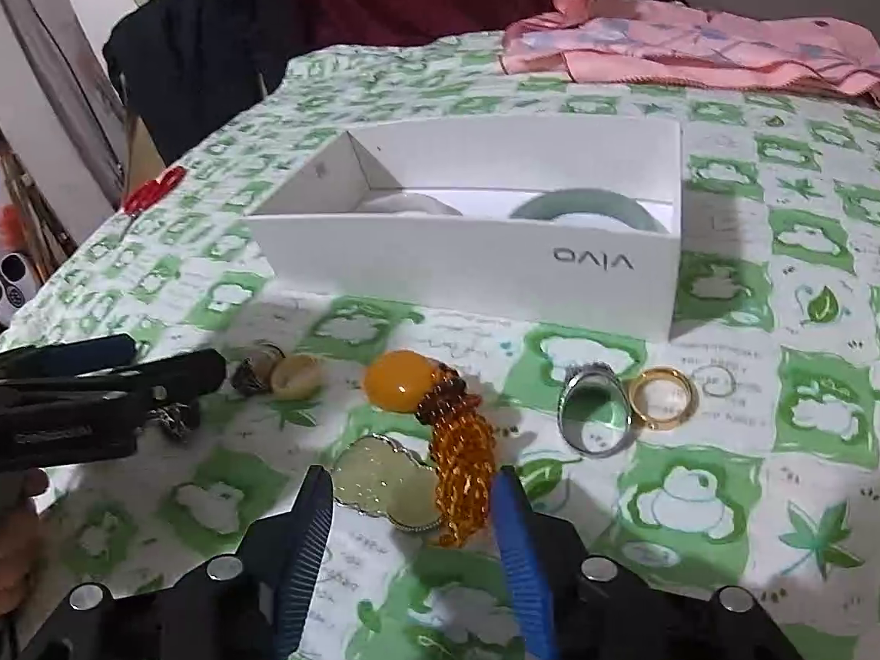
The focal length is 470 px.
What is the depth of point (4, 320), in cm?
179.7
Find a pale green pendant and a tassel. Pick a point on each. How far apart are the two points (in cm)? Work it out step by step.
Pale green pendant: pixel (376, 483), depth ~ 14.7 cm
Tassel: pixel (459, 466), depth ~ 12.8 cm
Offset in the image plane ~ 2.6 cm
Depth offset = 14.7 - 12.8 = 1.9 cm
Straight-line distance = sqrt(offset in the image plane**2 + depth offset**2) = sqrt(2.6**2 + 1.9**2) = 3.2 cm
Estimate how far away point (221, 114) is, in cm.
85.4
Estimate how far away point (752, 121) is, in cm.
22.8
